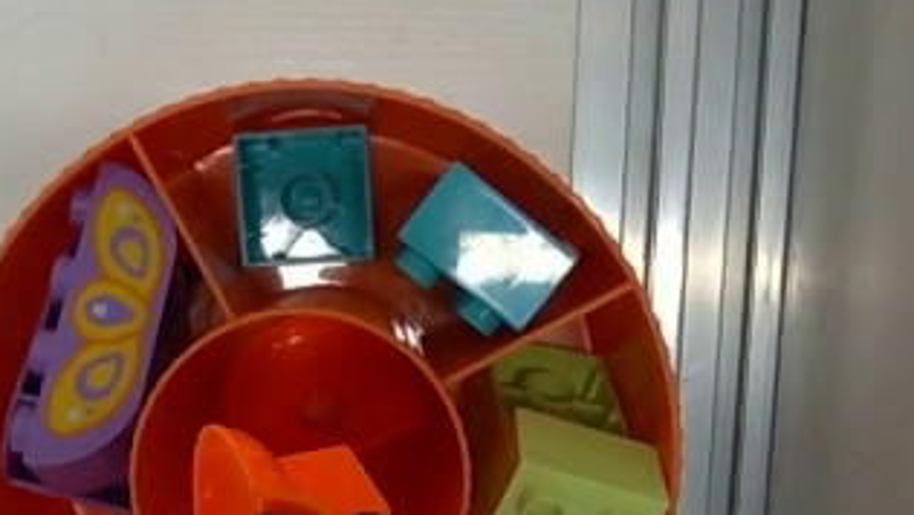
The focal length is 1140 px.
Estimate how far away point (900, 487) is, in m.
0.267
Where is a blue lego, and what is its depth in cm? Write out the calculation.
Position in the image: (470, 235)
Endpoints: (421, 207), (543, 304)
Span in pixels = √((543 − 421)² + (304 − 207)²) = 156 px
Actual span ≈ 2.9 cm
Distance = focal length × actual span ÷ span in pixels = 1140 × 2.9 ÷ 156 = 21.2 cm
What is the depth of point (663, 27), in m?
0.313
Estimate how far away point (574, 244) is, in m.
0.216
